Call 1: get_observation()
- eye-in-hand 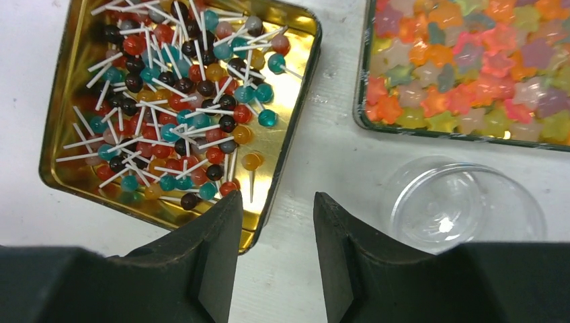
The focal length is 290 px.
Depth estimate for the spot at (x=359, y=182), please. 0.238 meters.
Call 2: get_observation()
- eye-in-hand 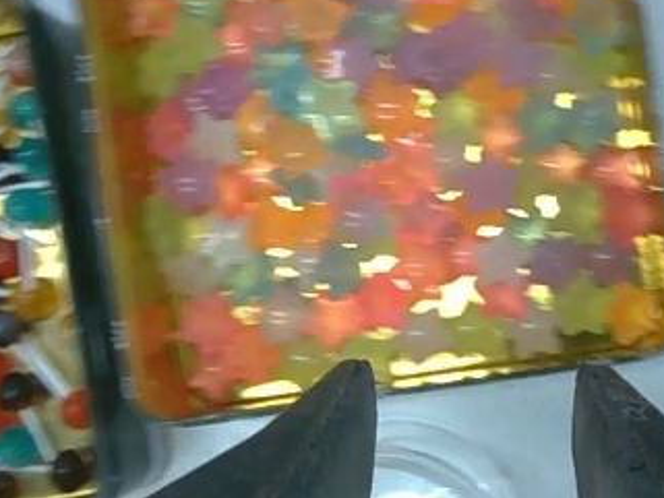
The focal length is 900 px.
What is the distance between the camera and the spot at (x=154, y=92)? 0.327 meters.
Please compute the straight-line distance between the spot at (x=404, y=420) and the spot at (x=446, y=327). 0.039 meters.
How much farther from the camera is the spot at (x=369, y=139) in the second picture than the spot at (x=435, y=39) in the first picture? 0.104 meters.
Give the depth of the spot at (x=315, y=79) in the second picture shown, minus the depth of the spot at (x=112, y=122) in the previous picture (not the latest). 0.066 meters.
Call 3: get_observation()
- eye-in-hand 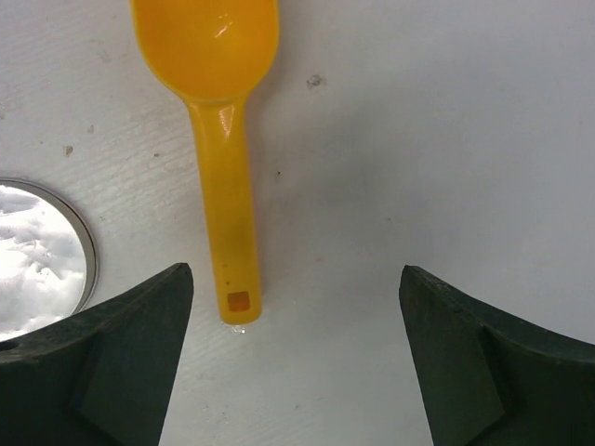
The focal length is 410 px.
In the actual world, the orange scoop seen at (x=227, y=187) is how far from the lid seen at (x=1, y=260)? 0.120 meters.
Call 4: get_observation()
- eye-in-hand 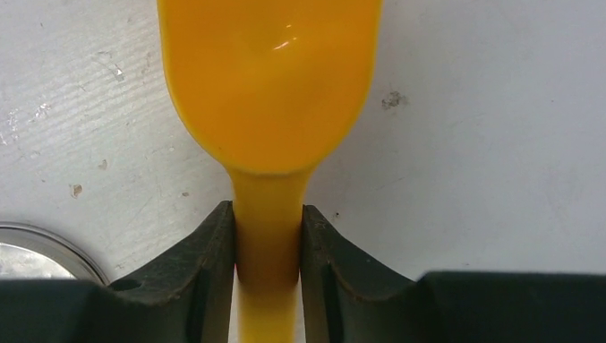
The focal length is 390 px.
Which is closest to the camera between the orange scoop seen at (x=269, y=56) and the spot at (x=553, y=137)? The orange scoop seen at (x=269, y=56).
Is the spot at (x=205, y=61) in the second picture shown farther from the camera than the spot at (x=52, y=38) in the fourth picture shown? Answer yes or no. Yes.
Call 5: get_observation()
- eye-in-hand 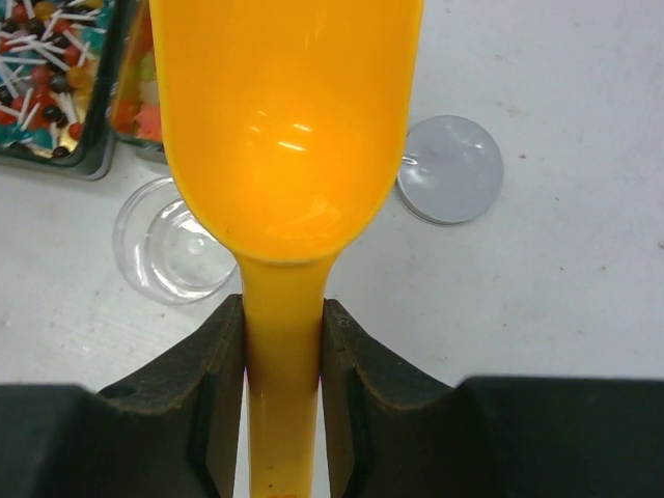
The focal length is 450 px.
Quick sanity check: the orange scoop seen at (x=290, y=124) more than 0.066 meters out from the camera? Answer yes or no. Yes.
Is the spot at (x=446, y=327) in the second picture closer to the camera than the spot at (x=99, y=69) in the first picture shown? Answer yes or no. No.
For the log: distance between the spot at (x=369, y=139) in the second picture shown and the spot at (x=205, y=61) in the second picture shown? 0.064 meters.
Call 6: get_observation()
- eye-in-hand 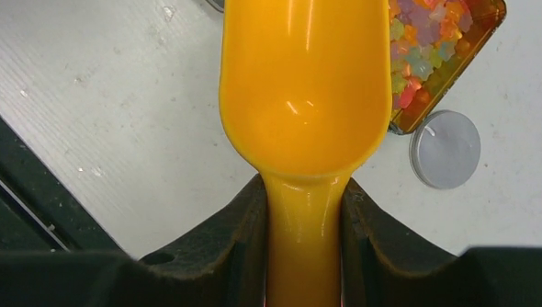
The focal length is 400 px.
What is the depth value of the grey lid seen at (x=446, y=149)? 0.404 meters.
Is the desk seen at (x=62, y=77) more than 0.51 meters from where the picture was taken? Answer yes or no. No.
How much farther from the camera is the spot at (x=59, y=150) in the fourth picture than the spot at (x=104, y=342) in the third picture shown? 0.060 meters.
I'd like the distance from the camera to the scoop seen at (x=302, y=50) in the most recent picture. 0.139 meters.
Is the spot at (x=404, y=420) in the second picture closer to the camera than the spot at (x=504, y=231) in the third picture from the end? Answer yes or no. No.
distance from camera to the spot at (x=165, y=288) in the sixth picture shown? 0.045 meters.
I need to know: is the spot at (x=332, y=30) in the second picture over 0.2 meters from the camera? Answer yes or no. Yes.
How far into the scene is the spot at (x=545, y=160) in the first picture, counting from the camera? 0.217 meters.
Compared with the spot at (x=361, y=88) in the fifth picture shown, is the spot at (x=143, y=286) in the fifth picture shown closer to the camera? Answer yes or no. No.
